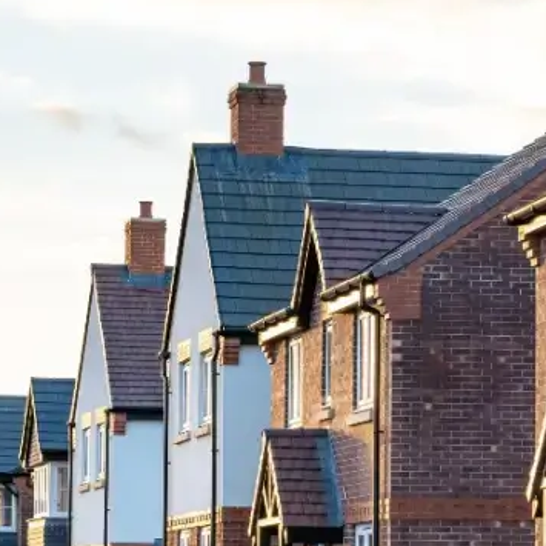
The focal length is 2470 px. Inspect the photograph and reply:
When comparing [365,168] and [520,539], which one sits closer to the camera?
[520,539]

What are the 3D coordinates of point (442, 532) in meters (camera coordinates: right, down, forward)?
(2.31, 3.55, 33.59)

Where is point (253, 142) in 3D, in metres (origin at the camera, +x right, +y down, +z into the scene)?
(-0.38, -2.48, 47.09)

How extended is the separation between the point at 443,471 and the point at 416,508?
632 mm

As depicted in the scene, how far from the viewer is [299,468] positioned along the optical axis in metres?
37.4

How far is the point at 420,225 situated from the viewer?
37.5m

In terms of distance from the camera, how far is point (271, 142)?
47.1 meters

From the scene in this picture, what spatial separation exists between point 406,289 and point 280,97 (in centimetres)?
1477

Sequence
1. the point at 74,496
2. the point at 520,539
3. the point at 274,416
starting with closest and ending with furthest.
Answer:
the point at 520,539
the point at 274,416
the point at 74,496

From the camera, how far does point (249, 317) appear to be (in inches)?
1722

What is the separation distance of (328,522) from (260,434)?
20.5 ft

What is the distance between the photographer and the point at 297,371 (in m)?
40.3

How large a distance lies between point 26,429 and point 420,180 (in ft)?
81.5

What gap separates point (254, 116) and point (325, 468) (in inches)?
458

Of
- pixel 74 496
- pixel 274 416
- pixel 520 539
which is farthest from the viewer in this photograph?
pixel 74 496

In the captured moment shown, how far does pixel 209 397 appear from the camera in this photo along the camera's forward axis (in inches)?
1753

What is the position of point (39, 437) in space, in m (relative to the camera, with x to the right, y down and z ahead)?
(-6.06, 4.27, 64.42)

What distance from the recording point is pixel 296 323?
39347 mm

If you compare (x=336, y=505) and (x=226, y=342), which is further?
(x=226, y=342)

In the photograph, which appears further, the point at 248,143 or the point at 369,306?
the point at 248,143

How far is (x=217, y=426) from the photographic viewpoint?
144ft

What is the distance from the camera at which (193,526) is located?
46214 millimetres

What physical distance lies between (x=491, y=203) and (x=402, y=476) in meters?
3.89
